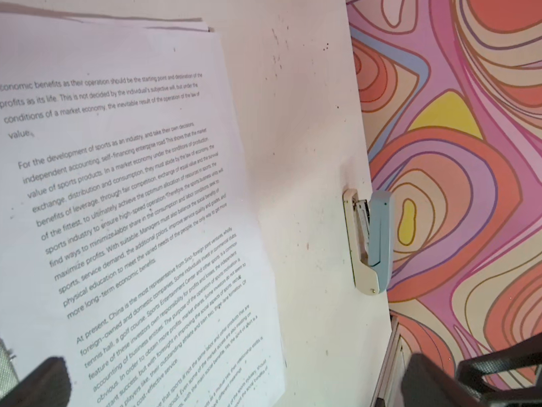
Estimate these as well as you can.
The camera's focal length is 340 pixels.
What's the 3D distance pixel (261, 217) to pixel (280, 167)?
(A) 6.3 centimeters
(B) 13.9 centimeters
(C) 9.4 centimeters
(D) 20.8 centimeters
A
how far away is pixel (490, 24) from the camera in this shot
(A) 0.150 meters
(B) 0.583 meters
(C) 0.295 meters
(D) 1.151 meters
B
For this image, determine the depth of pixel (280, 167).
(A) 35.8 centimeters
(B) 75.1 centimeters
A
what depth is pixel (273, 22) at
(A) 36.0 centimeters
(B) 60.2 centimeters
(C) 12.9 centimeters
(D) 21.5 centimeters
A
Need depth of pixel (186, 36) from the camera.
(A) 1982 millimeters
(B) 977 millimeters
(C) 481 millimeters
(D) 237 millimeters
D
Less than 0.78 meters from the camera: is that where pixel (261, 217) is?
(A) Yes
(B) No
A
